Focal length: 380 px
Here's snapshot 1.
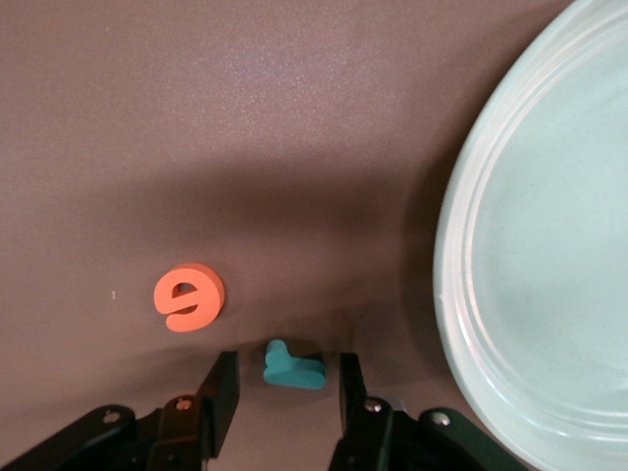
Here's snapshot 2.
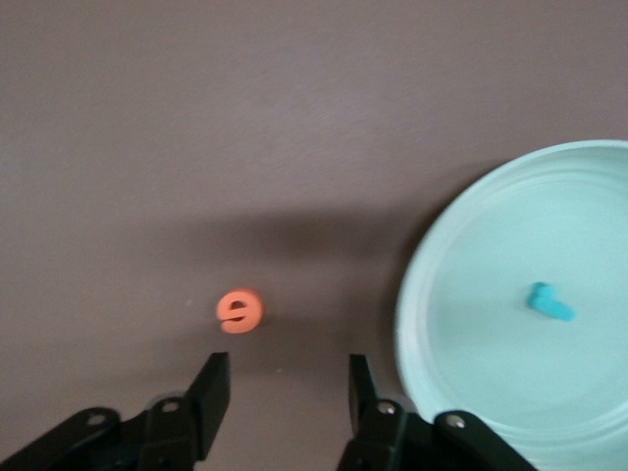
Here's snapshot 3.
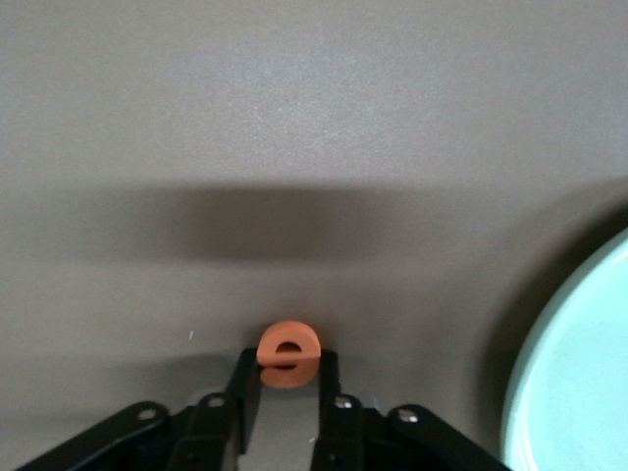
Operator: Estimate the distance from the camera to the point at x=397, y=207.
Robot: The camera sees the point at x=397, y=207 at a depth of 5.8 inches.
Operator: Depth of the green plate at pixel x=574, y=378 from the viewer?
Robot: Along the camera's viewing axis, the green plate at pixel x=574, y=378 is 6.3 inches out.
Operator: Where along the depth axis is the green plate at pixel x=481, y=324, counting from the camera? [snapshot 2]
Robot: Relative to the camera, the green plate at pixel x=481, y=324 sits at a depth of 9.0 inches.
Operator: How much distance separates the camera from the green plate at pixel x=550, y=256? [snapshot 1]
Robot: The distance from the camera to the green plate at pixel x=550, y=256 comes out to 5.8 inches.
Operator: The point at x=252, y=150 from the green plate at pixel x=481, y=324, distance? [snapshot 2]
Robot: From the point at x=252, y=150 to the green plate at pixel x=481, y=324 it is 6.7 inches.
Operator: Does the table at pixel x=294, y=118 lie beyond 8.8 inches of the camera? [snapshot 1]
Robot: No
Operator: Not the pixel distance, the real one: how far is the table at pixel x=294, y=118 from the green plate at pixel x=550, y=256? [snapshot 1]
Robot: The real-world distance between the table at pixel x=294, y=118 and the green plate at pixel x=550, y=256 is approximately 4.4 inches.
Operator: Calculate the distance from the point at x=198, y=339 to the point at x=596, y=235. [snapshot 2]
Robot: Straight-line distance, the point at x=198, y=339 to the point at x=596, y=235: 9.6 inches.
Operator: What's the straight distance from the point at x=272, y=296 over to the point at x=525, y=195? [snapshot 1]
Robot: The distance from the point at x=272, y=296 to the point at x=525, y=195 is 4.1 inches.
